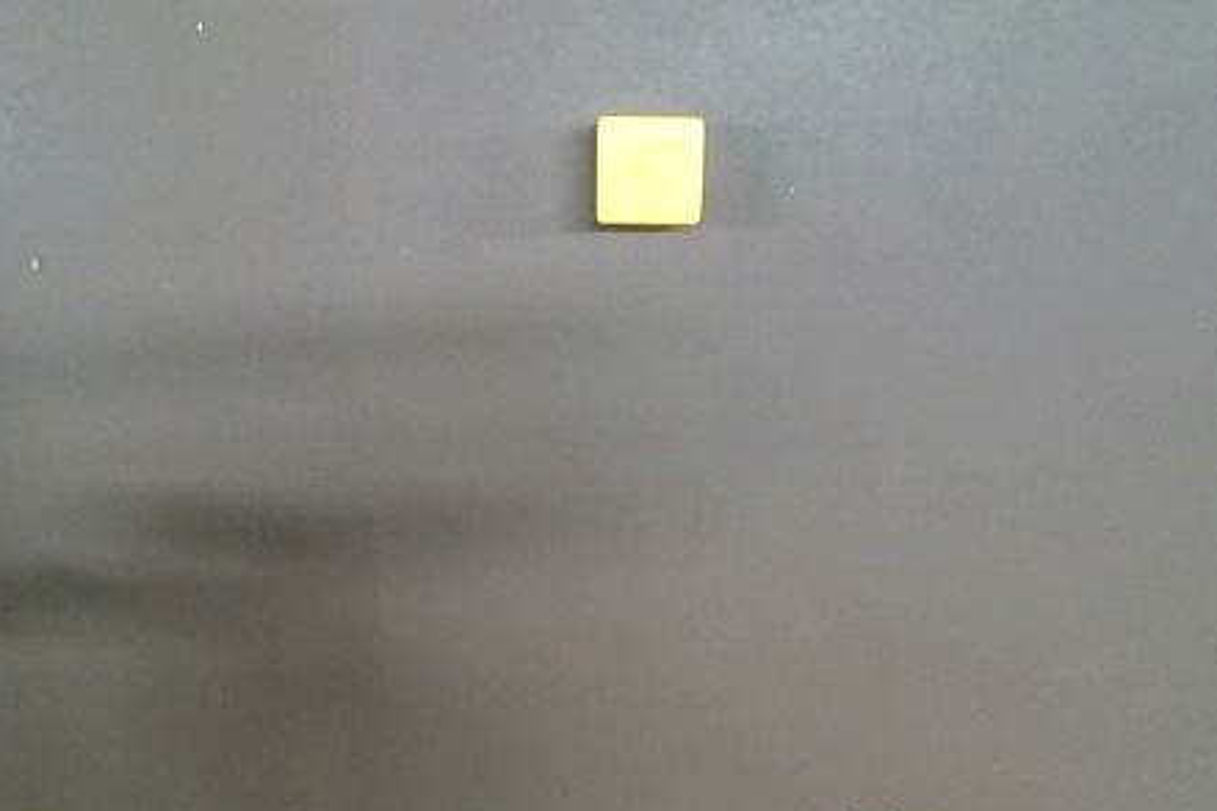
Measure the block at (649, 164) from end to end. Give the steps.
Physical size ≈ 5.2 cm
Edges: (649, 117), (649, 228)
Size in pixels = 228 − 117 = 111 px
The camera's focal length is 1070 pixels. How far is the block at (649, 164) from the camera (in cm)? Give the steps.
Depth = focal length × physical size ÷ size in pixels = 1070 × 5.2 ÷ 111 = 50.1 cm
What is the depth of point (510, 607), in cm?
61.8
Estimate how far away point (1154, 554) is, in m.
0.60
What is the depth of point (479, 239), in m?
0.57
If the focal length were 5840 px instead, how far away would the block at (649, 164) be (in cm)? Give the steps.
Depth = focal length × physical size ÷ size in pixels = 5840 × 5.2 ÷ 111 = 273.6 cm
